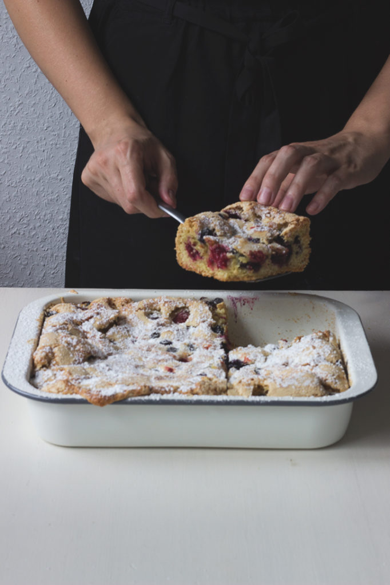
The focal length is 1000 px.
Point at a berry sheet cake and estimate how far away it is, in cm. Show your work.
Pixel: (173, 352)
Edge pixels: (40, 343), (342, 367)
Apparent span = sqrt((342 - 40)^2 + (367 - 343)^2) = 303 px
Physical span ≈ 27.5 cm
Depth = focal length * physical span / apparent span = 1000 * 27.5 / 303 = 90.8 cm
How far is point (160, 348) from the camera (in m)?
0.920
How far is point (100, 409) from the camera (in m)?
0.833
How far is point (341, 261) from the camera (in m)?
1.204
